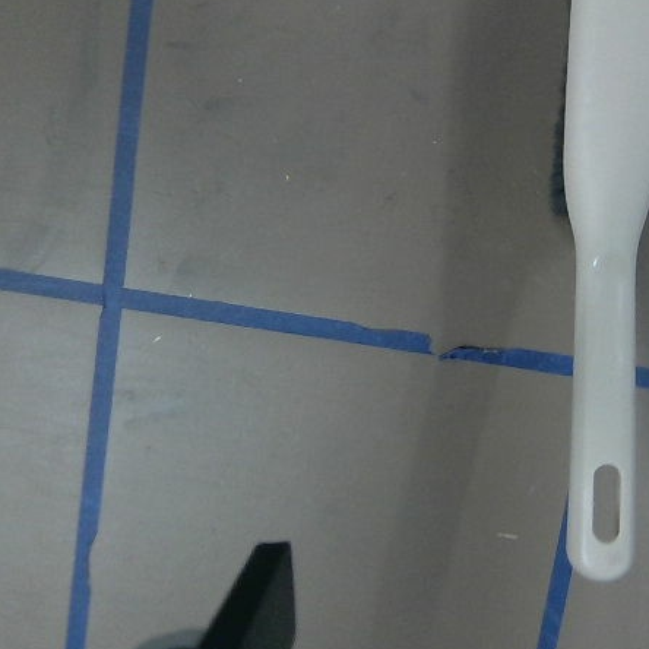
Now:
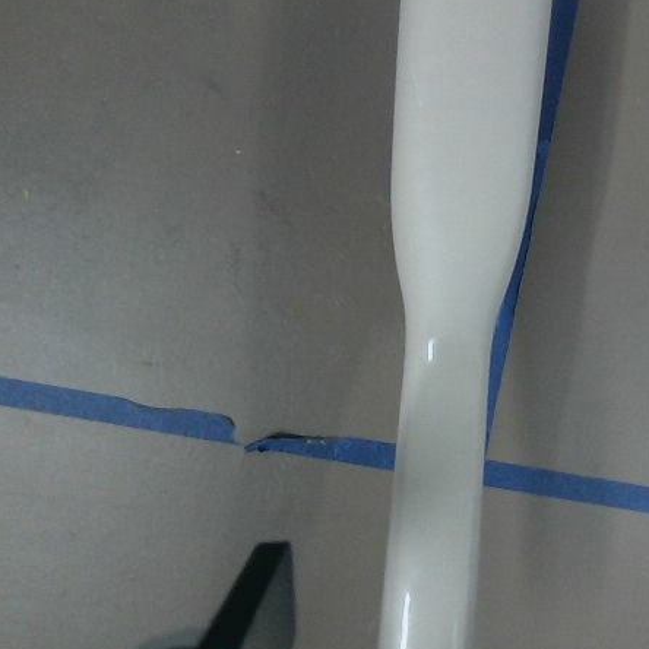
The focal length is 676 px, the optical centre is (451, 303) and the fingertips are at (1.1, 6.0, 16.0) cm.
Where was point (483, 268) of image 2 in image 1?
[631, 205]
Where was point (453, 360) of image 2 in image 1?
[614, 269]
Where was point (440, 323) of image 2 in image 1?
[603, 245]
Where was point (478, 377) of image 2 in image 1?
[630, 281]
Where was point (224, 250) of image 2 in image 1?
[424, 212]
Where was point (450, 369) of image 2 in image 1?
[612, 276]
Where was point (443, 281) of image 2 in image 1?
[604, 216]
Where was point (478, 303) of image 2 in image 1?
[629, 229]
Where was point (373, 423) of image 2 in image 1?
[531, 337]
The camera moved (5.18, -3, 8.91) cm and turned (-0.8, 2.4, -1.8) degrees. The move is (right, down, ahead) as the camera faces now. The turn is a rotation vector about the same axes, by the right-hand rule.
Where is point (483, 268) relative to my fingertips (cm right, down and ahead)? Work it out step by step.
Match in image 1: (631, 205)
Lens distortion: small
With the camera's turn undone = (631, 205) rotated by (0.8, -2.4, 1.8) degrees = (604, 202)
Parallax in x = 604 − 483 = 121 px
Pixels from centre = 604 − 451 = 153 px
Depth = (focal length × move right − pixels from centre × move ahead) ÷ parallax = (676 × 5.18 − 153 × 8.91) ÷ 121 = (3501.68 − 1363.23) ÷ 121 = 2138.45 ÷ 121 = 17.7 cm
Right of the camera = (x − centre x) × depth ÷ focal length = (483 − 451) × 17.7 ÷ 676 = 0.8 cm
Down from the camera = (y − centre y) × depth ÷ focal length = (268 − 303) × 17.7 ÷ 676 = -0.9 cm
Offset = (right, down, depth) − fingertips = (0.8, -0.9, 17.7) − (1.1, 6.0, 16.0) = (-0.3, -6.9, 1.7) cm
If I closed now, would that point be between the fingertips? no
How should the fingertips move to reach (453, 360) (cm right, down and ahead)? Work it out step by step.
Match in image 1: (614, 269)
Lens distortion: small
With the camera's turn undone = (614, 269) rotated by (0.8, -2.4, 1.8) degrees = (586, 265)
Parallax in x = 586 − 453 = 133 px
Pixels from centre = 586 − 451 = 135 px
Depth = (focal length × move right − pixels from centre × move ahead) ÷ parallax = (676 × 5.18 − 135 × 8.91) ÷ 133 = (3501.68 − 1202.85) ÷ 133 = 2298.83 ÷ 133 = 17.3 cm
Right of the camera = (x − centre x) × depth ÷ focal length = (453 − 451) × 17.3 ÷ 676 = 0.1 cm
Down from the camera = (y − centre y) × depth ÷ focal length = (360 − 303) × 17.3 ÷ 676 = 1.5 cm
Offset = (right, down, depth) − fingertips = (0.1, 1.5, 17.3) − (1.1, 6.0, 16.0) = (-1.0, -4.5, 1.3) cm
If I closed now, would that point be between the fingertips? no
